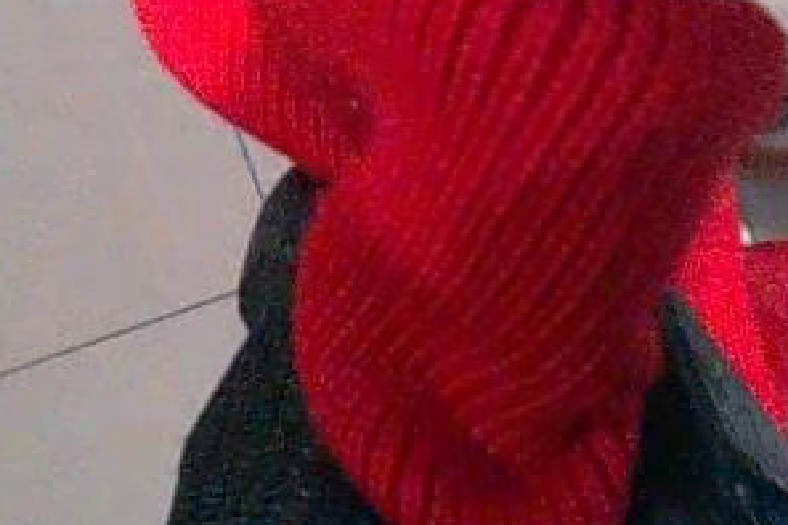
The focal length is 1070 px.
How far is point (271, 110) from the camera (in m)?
0.082
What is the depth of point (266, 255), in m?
0.088
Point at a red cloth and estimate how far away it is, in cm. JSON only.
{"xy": [518, 123], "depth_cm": 5.3}
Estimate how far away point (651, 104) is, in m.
0.052
